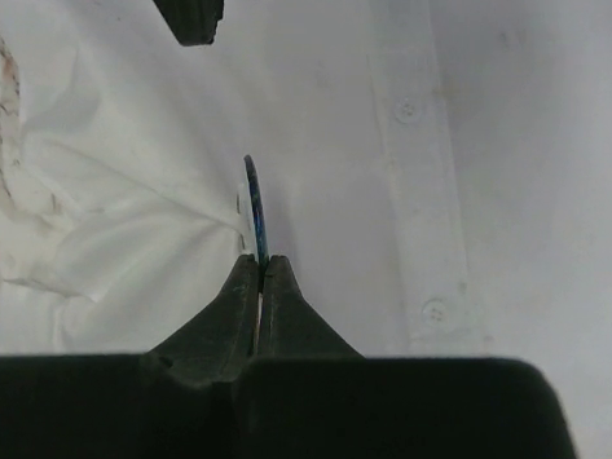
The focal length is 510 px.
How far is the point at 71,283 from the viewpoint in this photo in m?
0.237

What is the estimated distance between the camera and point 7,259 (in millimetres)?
261

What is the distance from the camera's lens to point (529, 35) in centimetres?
19.9

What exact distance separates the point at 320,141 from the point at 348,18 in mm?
52

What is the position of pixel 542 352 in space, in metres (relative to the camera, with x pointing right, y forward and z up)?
(0.093, 0.204, -0.048)

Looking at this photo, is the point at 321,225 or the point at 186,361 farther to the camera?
the point at 321,225

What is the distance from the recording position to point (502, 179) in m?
0.206

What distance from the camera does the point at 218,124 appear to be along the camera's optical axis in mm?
222

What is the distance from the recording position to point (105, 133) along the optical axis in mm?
224

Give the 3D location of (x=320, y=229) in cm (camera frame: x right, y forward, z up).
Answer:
(0.6, 21.7, 0.0)

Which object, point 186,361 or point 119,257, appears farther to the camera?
point 119,257

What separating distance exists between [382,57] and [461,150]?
0.050 metres

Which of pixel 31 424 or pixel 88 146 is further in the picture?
pixel 88 146

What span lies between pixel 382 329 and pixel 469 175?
72mm

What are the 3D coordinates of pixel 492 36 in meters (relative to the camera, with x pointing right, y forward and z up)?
(0.075, 0.201, 0.077)

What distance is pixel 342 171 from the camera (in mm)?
215

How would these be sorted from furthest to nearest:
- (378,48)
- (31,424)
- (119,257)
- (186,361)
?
1. (119,257)
2. (378,48)
3. (186,361)
4. (31,424)

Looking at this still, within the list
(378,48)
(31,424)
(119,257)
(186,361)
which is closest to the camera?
(31,424)

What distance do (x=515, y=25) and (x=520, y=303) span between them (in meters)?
0.110

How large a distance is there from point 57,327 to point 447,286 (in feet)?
0.588

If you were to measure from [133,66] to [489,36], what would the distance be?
0.152 m

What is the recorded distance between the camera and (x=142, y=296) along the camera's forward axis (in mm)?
229

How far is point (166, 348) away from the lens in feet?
0.277
